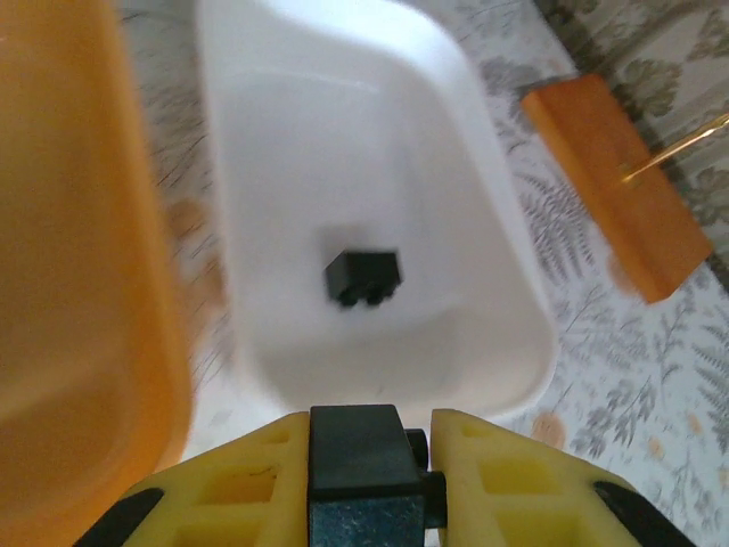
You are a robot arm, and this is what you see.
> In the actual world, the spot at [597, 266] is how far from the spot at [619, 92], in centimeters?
approx. 26.2 cm
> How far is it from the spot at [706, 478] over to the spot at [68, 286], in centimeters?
approx. 44.3 cm
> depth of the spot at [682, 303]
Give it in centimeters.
approx. 40.6 cm
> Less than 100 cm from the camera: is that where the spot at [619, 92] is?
yes
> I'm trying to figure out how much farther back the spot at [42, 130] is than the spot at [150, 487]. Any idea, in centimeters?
approx. 14.5 cm
